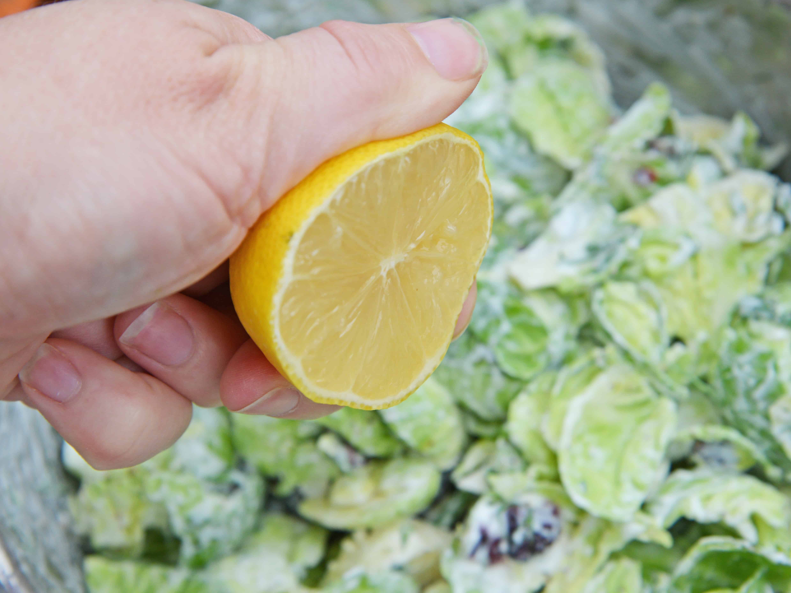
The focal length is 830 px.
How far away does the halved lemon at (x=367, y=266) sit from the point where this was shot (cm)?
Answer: 15.8cm
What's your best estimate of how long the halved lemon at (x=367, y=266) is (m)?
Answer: 0.057m
